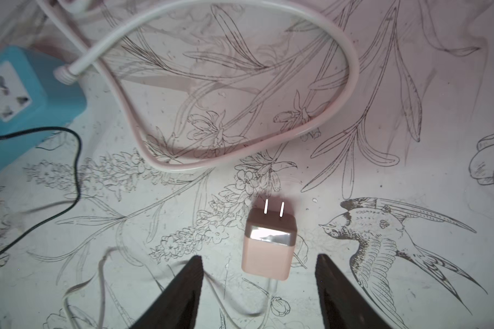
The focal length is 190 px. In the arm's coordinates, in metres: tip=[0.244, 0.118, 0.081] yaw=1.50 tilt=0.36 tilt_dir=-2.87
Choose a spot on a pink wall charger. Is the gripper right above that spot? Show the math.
Pink wall charger: pixel (269, 246)
Spot straight below the gripper: (268, 221)
Error right in the image: about 0.001 m
Error up in the image: about -0.018 m
Image right, in the arm's axes = (cos(yaw), sin(yaw)) = (cos(1.50), sin(1.50)) = (0.071, 0.997)
Image up, in the arm's axes = (-sin(yaw), cos(yaw)) = (-0.997, 0.071)
Move = error right * image right + error up * image up = 0.001 * (0.071, 0.997) + (-0.018) * (-0.997, 0.071) = (0.018, 0.000) m
Target = tip + move = (0.244, 0.118) + (0.018, 0.000) = (0.262, 0.118) m
Length of the move = sqrt(0.018^2 + 0.000^2) = 0.018 m
Lined up (within 0.02 m)? 0.018 < 0.02, so yes
